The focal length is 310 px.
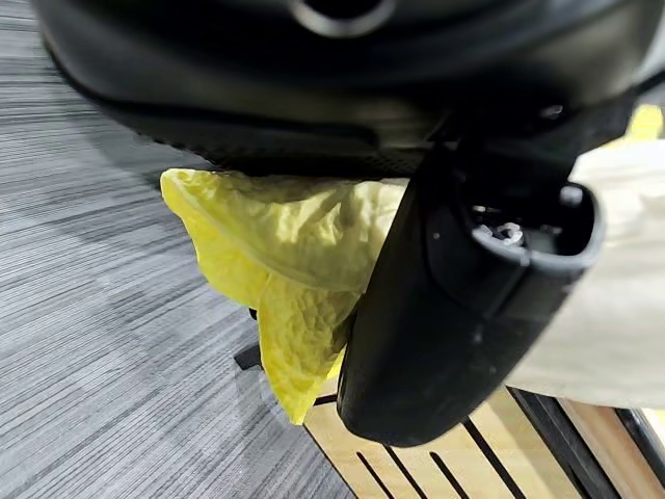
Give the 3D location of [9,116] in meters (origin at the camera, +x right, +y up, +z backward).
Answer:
(-0.687, 0.290, -0.623)

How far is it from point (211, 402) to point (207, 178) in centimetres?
68.3

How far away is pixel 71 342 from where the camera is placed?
548 mm

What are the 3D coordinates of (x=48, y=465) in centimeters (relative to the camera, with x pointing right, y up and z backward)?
(-45.5, -31.2, -46.6)

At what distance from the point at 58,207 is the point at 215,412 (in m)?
0.514

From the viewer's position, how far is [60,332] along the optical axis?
54.4 centimetres

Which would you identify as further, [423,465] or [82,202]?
[82,202]

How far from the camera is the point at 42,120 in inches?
26.02

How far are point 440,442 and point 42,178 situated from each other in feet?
2.848

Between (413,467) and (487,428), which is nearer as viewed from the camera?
(487,428)

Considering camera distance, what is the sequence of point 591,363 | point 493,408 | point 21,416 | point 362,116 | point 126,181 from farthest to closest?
point 126,181 > point 21,416 > point 493,408 > point 591,363 > point 362,116

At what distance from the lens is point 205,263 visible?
0.106m

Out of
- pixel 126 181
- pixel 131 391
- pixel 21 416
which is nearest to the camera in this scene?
pixel 21 416

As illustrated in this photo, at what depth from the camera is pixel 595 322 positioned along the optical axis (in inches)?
3.12

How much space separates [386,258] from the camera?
0.208 ft

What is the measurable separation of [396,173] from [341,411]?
0.069 m

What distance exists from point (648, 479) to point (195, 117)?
0.434 metres

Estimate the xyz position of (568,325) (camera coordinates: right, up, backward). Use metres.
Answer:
(0.057, -0.017, -0.081)

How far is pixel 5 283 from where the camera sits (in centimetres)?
52.3

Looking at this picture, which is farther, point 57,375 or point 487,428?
point 57,375

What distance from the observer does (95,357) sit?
56.0 cm

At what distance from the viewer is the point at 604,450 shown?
29.3 cm
